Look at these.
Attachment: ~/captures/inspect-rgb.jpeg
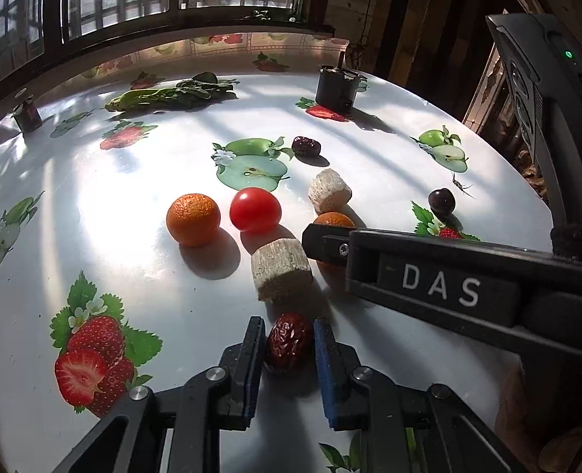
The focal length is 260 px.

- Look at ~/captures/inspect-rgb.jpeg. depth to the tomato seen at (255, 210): 15.1 cm
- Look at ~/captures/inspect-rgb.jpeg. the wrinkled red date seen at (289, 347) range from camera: 10.7 cm
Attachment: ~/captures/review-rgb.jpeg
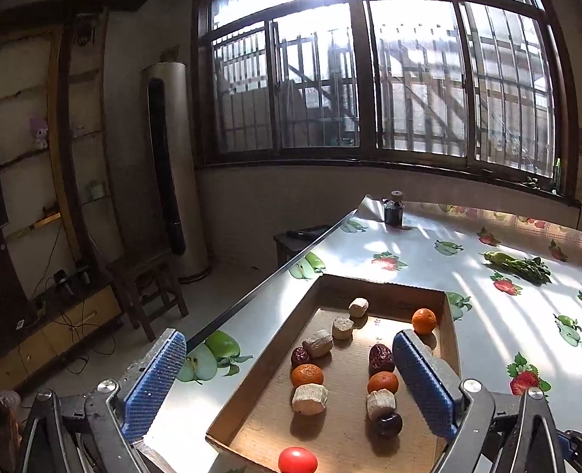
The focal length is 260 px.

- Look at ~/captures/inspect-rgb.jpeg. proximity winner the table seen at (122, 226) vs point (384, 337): point (384, 337)
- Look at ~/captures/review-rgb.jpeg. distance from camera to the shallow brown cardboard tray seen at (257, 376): 23.8 cm
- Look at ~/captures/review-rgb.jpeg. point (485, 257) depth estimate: 46.1 cm
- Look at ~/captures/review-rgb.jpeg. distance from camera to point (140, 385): 6.2 cm
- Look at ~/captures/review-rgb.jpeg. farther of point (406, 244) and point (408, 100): point (408, 100)
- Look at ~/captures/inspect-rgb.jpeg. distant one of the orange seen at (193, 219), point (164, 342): the orange seen at (193, 219)
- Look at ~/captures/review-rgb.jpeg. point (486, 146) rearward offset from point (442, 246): 51.1 cm
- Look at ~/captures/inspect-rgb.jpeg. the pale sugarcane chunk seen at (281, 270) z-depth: 11.9 cm
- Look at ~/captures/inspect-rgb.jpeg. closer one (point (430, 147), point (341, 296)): point (341, 296)
